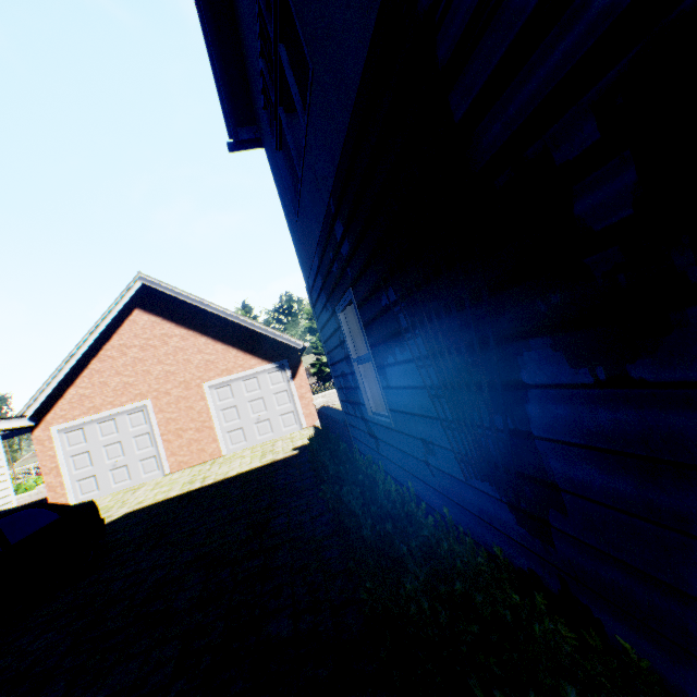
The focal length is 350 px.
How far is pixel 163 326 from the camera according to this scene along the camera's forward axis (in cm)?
1410

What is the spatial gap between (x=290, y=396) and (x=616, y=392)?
1418 cm

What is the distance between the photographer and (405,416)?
3301mm

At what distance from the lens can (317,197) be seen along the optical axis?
414 cm

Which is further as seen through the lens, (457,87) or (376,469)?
(376,469)

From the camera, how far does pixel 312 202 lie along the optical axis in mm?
4461

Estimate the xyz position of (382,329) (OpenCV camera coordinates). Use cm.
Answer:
(32, -18, 323)

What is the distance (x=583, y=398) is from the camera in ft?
4.25

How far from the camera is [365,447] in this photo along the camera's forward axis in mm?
5664

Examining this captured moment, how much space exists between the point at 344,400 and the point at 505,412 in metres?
4.68

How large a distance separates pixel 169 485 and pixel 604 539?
13488mm

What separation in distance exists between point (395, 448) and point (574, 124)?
341 centimetres

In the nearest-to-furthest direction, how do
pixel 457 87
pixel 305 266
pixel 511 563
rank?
pixel 457 87
pixel 511 563
pixel 305 266

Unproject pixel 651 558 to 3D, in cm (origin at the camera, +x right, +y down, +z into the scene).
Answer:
(105, 73, 121)

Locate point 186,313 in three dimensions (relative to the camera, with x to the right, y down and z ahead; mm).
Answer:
(-6646, -1454, 14320)

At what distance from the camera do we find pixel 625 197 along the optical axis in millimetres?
968

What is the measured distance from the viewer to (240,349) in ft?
47.8

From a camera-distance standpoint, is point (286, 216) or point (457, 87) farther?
point (286, 216)

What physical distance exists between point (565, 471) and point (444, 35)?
1.90m

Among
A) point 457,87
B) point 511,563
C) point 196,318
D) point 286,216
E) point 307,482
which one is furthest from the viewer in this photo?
point 196,318

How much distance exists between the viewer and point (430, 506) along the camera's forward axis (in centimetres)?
334

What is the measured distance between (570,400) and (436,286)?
95 centimetres

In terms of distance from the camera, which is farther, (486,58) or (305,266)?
(305,266)
